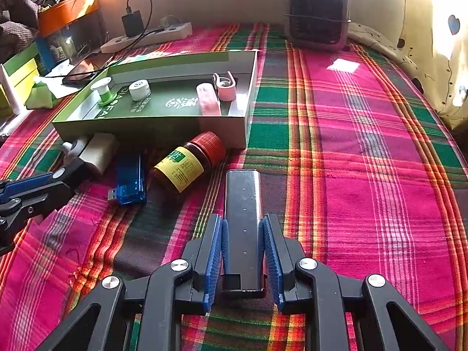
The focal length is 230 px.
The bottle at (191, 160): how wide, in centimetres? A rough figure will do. around 3 cm
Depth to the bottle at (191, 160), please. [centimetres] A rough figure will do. around 16 cm
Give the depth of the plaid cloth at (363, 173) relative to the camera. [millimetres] around 173 mm
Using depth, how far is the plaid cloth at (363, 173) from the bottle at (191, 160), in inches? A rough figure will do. around 6 in
